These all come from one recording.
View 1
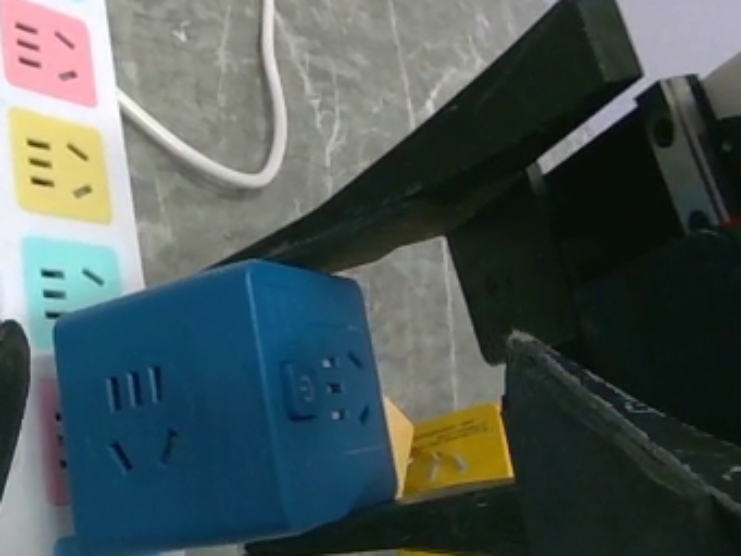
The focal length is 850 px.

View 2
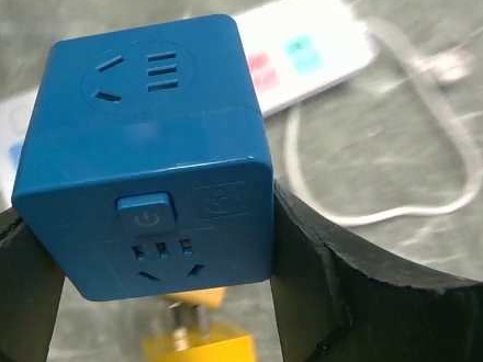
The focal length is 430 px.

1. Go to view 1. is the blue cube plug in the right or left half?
left
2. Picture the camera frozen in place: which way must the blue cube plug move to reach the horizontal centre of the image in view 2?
right
